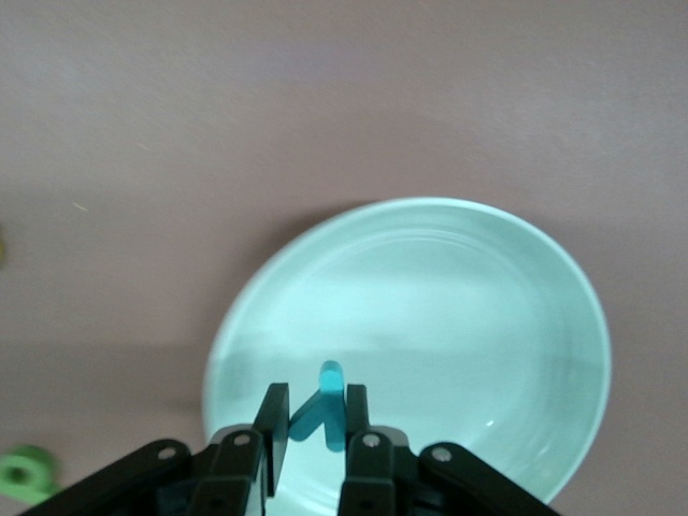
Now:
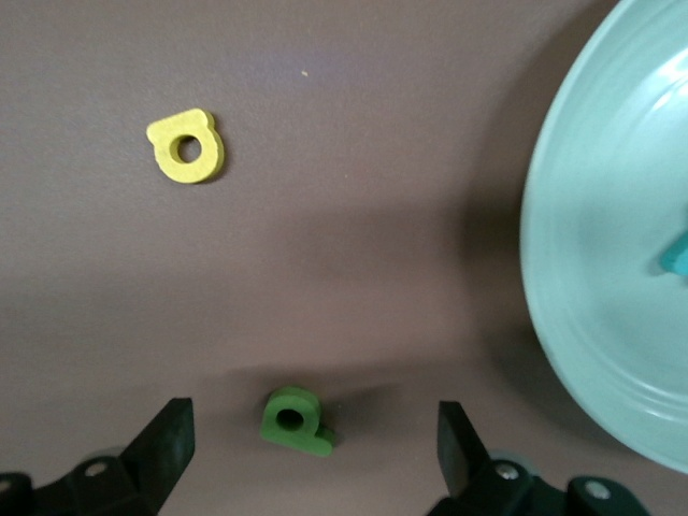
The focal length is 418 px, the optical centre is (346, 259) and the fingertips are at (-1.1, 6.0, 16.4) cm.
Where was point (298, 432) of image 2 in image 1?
[24, 487]
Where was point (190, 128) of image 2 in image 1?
out of view
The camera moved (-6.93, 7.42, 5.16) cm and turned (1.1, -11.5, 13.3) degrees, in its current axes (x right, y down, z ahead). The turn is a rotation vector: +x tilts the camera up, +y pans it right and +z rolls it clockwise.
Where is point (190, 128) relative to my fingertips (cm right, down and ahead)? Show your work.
Match in image 1: out of view, so can't triangulate
Estimated depth ≈ 15.3 cm
Right of the camera = (x − centre x) × depth / focal length = (190 − 346) × 15.3 / 418 = -5.7 cm
Down from the camera = (y − centre y) × depth / focal length = (128 − 259) × 15.3 / 418 = -4.8 cm
Offset = (right, down, depth) − fingertips = (-5.7, -4.8, 15.3) − (-1.1, 6.0, 16.4) = (-4.6, -10.8, -1.1) cm
Would closing now pinch that exact spot? no
